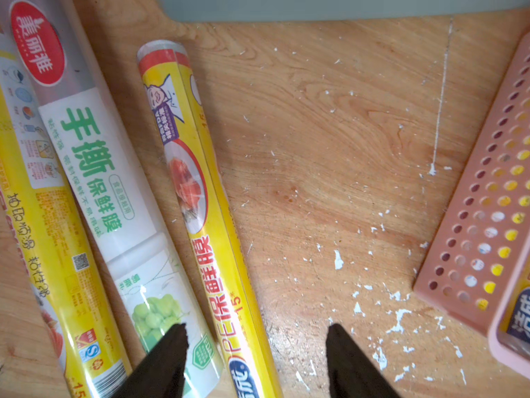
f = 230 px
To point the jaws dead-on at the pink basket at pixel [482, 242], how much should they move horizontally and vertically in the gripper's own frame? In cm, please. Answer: right: 20.3 centimeters, then down: 3.5 centimeters
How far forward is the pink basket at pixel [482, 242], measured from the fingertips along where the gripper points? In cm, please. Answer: about 10.6 centimeters
